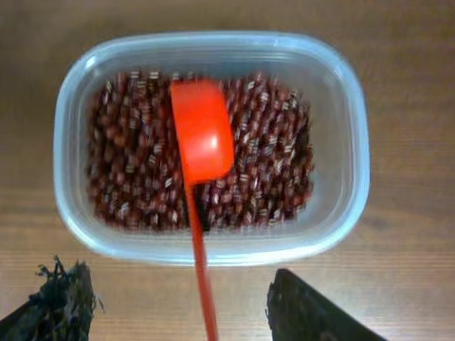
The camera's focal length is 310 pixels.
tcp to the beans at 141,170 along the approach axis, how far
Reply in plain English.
The approach-axis offset between the TCP and the beans at 141,170 is 8.5 cm.
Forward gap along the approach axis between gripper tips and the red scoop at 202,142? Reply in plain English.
Along the gripper's pointing direction, the red scoop at 202,142 lies ahead of the fingertips by 8.1 cm.
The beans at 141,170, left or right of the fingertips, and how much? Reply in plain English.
The left/right gap between the gripper fingers and the beans at 141,170 measures 2.5 cm to the left.
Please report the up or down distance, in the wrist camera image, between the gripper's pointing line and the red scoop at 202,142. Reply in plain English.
Looking through the wrist camera, the vertical separation between the gripper's forward line and the red scoop at 202,142 is 1.7 cm up.
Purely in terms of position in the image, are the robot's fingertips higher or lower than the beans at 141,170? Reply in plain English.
The robot's fingertips are lower in the image.
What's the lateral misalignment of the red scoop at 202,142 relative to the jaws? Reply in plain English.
Laterally, the red scoop at 202,142 lies away from the gripper tips by 0.9 cm to the right.
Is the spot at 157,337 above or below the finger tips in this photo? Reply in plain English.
The spot at 157,337 appears below the finger tips in the photo.
